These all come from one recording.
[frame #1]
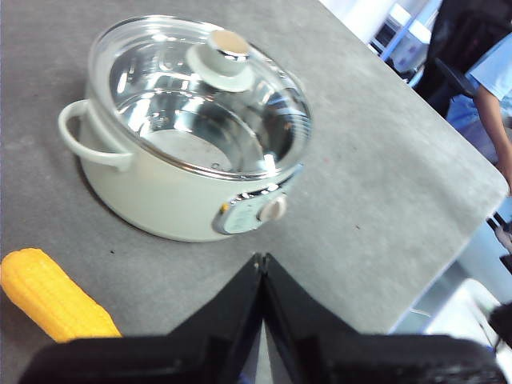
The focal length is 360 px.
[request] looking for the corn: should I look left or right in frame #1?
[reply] left
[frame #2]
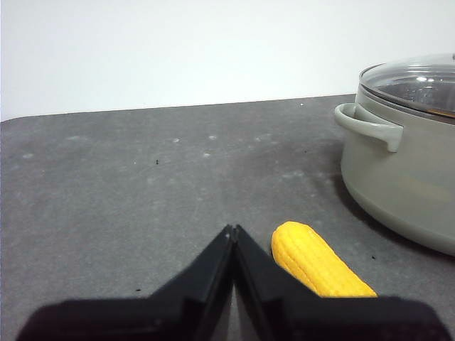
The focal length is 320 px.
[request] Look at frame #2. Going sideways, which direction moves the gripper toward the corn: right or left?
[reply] right
